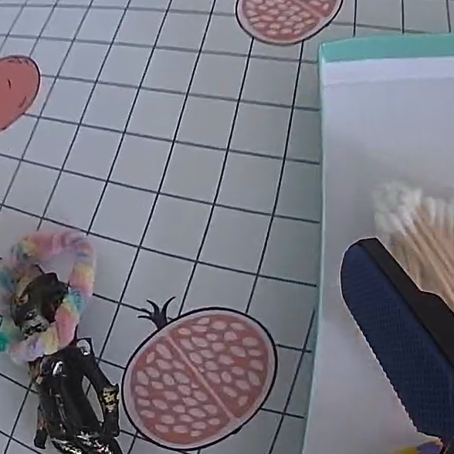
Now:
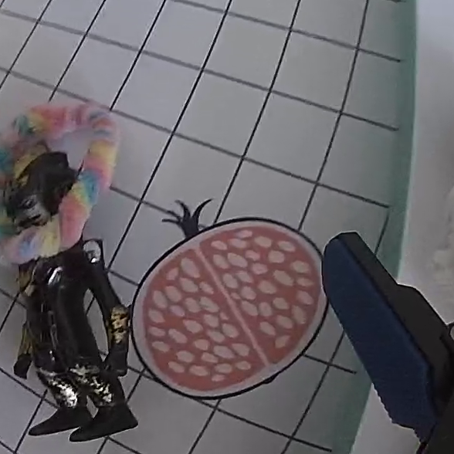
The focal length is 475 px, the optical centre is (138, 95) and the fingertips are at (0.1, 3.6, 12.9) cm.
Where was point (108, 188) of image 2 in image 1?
[92, 296]
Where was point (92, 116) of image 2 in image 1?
[73, 240]
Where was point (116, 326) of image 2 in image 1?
[107, 401]
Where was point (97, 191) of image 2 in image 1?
[83, 301]
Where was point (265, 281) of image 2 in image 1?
[224, 355]
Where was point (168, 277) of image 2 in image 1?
[147, 360]
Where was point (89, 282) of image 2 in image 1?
[83, 370]
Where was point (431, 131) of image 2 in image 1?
[347, 221]
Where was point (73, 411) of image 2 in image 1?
out of view
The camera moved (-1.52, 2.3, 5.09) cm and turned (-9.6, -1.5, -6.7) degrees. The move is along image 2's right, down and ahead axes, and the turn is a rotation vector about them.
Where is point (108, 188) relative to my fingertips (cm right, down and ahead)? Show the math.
In image 1: (92, 296)
Lens distortion: too large to triangulate
Estimated depth ~ 19.0 cm
Right of the camera = (x - centre x) * depth / focal length = (108 - 138) * 19.0 / 475 = -1.2 cm
Down from the camera = (y - centre y) * depth / focal length = (188 - 95) * 19.0 / 475 = 3.7 cm
From the fingertips = (right, down, depth) - fingertips = (-1.2, 3.7, 19.0) - (0.1, 3.6, 12.9) = (-1.3, 0.1, 6.1) cm
Between the fingers? no
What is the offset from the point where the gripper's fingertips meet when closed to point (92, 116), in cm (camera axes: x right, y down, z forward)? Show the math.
In image 1: (73, 240)
Lens distortion: too large to triangulate
Estimated depth ~ 20.4 cm
Right of the camera = (x - centre x) * depth / focal length = (92 - 138) * 20.4 / 475 = -2.0 cm
Down from the camera = (y - centre y) * depth / focal length = (116 - 95) * 20.4 / 475 = 0.9 cm
From the fingertips = (right, down, depth) - fingertips = (-2.0, 0.9, 20.4) - (0.1, 3.6, 12.9) = (-2.1, -2.7, 7.5) cm
Between the fingers? no
